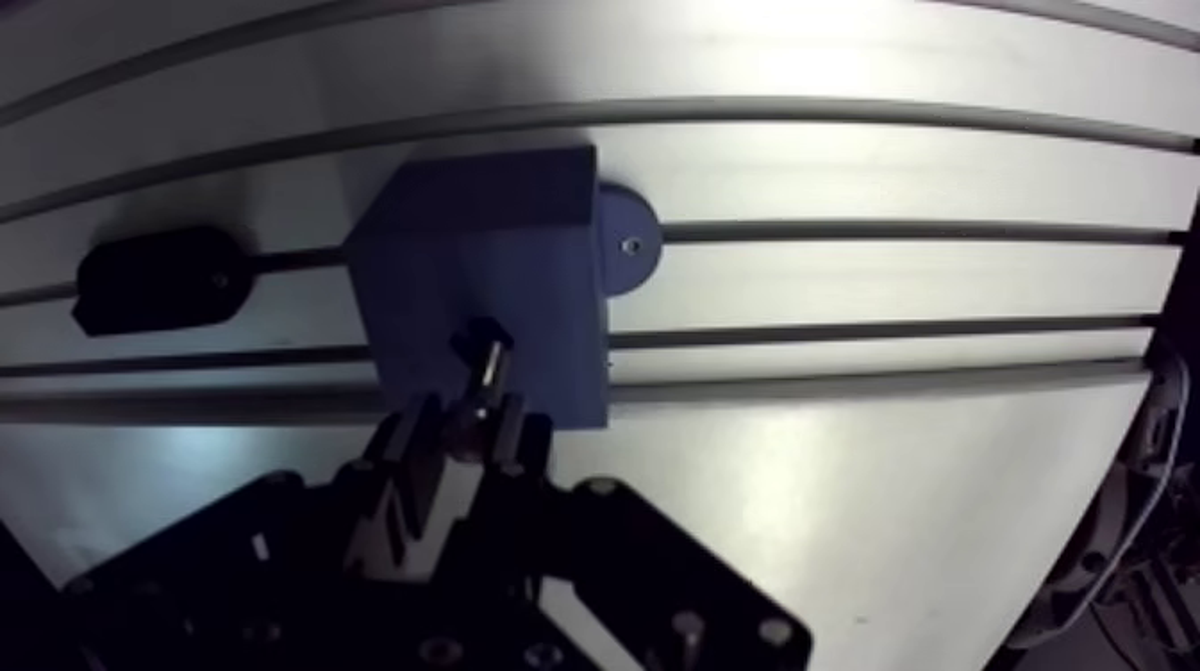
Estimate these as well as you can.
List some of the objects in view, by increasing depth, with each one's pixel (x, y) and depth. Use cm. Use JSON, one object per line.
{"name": "black plastic part", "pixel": [472, 343], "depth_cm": 20.4}
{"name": "black plastic part", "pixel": [181, 277], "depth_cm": 26.0}

